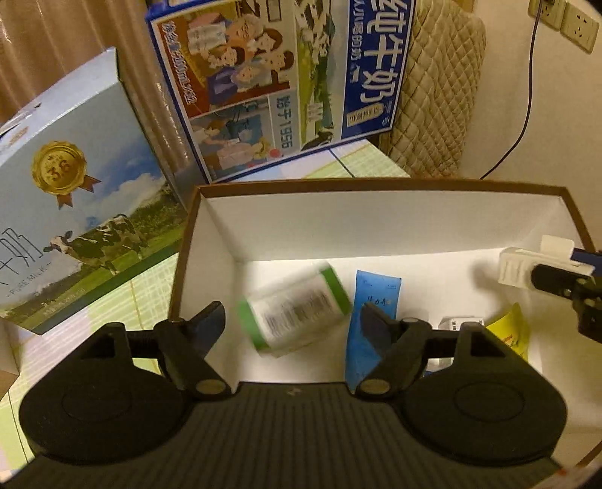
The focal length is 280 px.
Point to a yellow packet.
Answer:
(508, 327)

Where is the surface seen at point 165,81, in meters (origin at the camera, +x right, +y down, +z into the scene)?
(-0.117, -0.144, 0.206)

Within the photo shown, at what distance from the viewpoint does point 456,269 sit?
0.266 meters

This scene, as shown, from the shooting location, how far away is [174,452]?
37mm

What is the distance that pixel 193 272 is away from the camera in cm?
17.7

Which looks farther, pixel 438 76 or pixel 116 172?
pixel 438 76

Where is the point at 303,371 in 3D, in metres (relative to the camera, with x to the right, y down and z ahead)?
(0.008, 0.116, 0.228)

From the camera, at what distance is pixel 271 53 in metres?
0.225

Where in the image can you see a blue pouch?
[373, 298]

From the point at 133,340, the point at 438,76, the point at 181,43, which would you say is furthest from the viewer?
the point at 438,76

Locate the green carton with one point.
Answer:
[297, 309]

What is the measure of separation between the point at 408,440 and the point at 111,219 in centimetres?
25.6

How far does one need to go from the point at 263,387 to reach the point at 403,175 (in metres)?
0.338

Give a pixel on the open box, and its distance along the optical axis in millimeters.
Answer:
[376,226], 231 millimeters

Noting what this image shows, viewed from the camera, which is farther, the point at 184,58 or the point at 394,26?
the point at 394,26

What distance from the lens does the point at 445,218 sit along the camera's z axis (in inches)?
8.64

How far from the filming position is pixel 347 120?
335 mm

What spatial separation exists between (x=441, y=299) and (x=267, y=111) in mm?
268

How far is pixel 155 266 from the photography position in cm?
28.9

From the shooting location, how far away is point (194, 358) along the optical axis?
0.074 m

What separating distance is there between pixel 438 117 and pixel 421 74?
0.159 m
